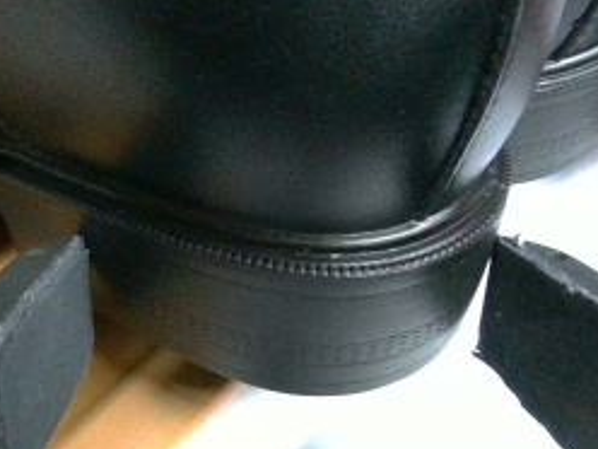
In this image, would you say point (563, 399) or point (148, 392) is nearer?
point (563, 399)

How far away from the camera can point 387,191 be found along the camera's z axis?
0.077m

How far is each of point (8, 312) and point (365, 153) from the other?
0.052 m

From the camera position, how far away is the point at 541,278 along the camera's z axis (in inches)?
3.24

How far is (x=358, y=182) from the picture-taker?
0.246ft

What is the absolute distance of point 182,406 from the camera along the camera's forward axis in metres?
0.126

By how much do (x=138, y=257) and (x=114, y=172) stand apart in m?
0.014

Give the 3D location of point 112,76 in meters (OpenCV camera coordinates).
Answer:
(-0.029, -0.023, 0.079)

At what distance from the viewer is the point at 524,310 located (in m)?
0.086

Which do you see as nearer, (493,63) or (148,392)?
(493,63)

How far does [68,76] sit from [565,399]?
0.089m

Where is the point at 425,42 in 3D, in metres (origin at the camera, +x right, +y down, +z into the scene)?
(0.015, -0.022, 0.065)

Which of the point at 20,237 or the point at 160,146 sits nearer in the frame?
the point at 160,146

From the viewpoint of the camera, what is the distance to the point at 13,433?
6.2 centimetres

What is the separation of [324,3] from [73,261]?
5.4 cm

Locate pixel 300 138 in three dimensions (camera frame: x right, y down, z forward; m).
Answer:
(0.000, -0.011, 0.070)

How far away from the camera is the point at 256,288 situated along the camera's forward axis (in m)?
0.080

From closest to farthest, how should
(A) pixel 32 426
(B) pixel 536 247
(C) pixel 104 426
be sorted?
(A) pixel 32 426 → (B) pixel 536 247 → (C) pixel 104 426

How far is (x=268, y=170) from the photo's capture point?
2.90 inches

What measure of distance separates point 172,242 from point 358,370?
0.125ft

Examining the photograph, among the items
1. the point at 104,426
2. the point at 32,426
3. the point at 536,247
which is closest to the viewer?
the point at 32,426

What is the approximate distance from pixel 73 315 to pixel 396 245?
2.06 inches

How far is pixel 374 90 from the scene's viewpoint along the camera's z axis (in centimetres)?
6.7
